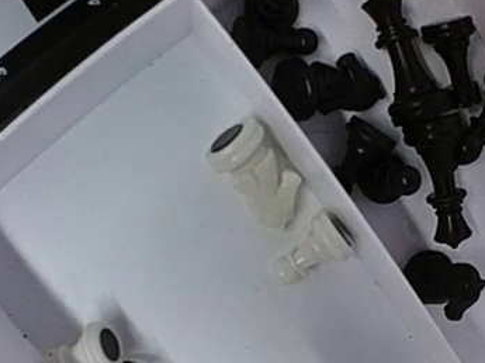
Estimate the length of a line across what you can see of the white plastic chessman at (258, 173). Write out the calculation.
Physical span ≈ 3.1 cm
Edges: (224, 133), (294, 214)
Span in pixels = sqrt((294 - 224)^2 + (214 - 133)^2) = 107 px
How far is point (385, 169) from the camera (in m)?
0.134
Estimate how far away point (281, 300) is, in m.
0.144
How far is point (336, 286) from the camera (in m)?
0.146
